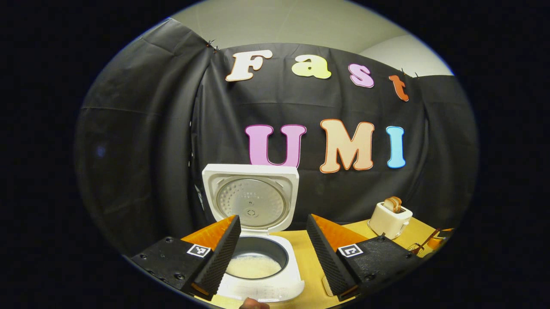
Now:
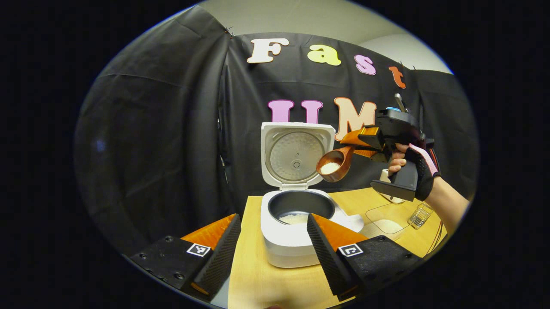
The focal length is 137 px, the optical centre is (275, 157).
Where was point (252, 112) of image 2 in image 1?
[227, 139]
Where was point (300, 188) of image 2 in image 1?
[260, 234]
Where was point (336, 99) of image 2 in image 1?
[323, 122]
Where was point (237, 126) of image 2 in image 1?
[209, 155]
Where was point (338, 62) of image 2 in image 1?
[328, 74]
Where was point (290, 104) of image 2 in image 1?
[269, 129]
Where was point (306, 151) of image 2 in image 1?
[261, 200]
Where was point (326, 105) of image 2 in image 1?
[310, 130]
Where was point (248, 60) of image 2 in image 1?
[227, 78]
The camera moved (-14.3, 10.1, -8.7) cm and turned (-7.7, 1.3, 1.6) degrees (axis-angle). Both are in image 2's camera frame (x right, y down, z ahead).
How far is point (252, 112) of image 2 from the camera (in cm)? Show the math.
Same point in image 1: (227, 139)
Lens distortion: too large to triangulate
Depth by eye: about 74.1 cm
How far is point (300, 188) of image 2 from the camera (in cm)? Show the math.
Same point in image 1: (260, 234)
Lens distortion: too large to triangulate
Depth by eye: about 49.5 cm
